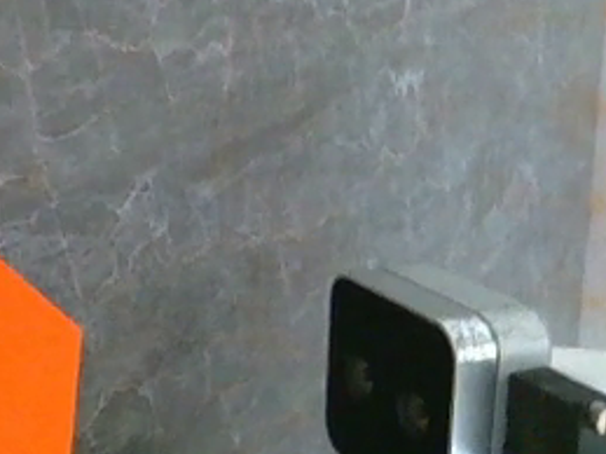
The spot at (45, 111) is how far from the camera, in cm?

From the lens, the spot at (45, 111) is about 17.4 cm away.

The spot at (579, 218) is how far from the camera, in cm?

From the lens, the spot at (579, 218) is about 63.1 cm away.

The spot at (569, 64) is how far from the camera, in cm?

From the lens, the spot at (569, 64) is about 57.1 cm away.

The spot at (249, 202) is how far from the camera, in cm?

From the lens, the spot at (249, 202) is about 24.9 cm away.

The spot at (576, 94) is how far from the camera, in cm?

From the lens, the spot at (576, 94) is about 59.7 cm away.

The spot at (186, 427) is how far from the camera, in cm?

From the lens, the spot at (186, 427) is about 23.1 cm away.

